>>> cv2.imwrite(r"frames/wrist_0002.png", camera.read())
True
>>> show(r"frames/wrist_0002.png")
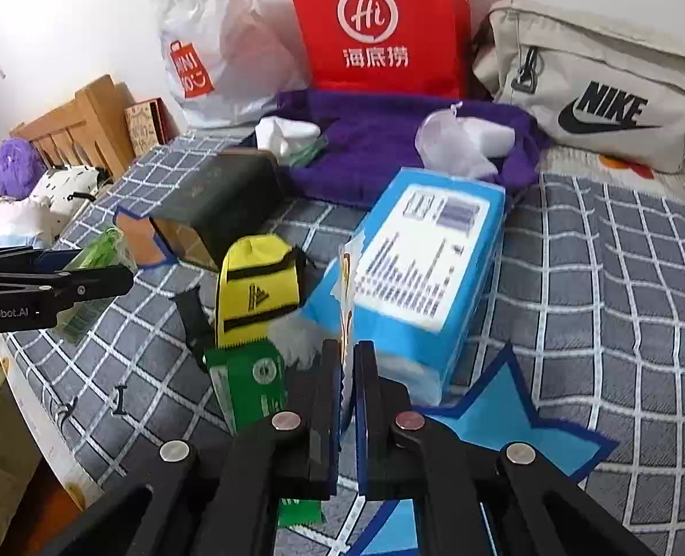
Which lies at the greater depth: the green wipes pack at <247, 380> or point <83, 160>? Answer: Of the green wipes pack at <247, 380> and point <83, 160>, the one farther from the camera is point <83, 160>.
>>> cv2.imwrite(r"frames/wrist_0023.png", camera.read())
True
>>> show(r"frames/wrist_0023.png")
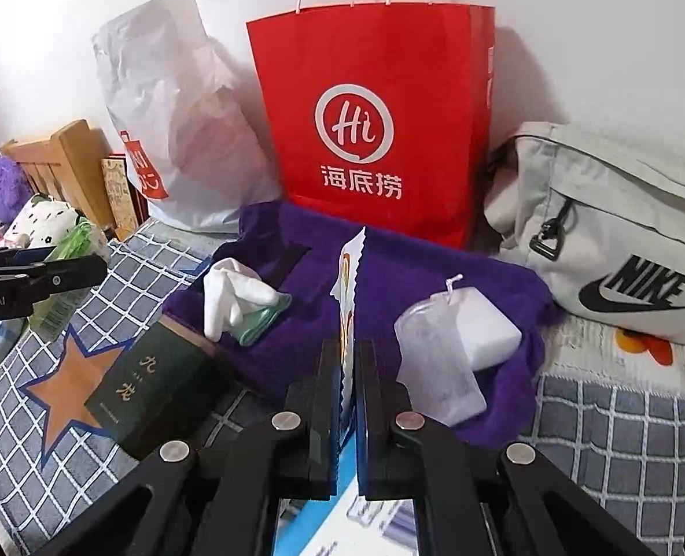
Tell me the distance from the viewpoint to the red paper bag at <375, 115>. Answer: The range from the camera to the red paper bag at <375, 115> is 305 millimeters.
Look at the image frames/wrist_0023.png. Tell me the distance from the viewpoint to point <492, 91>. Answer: The distance from the camera to point <492, 91> is 333 millimeters.
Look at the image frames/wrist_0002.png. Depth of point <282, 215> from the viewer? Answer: Along the camera's viewing axis, point <282, 215> is 360 millimeters out.
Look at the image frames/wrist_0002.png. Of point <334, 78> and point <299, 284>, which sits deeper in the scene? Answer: Of the two, point <334, 78> and point <299, 284>, the farther is point <334, 78>.
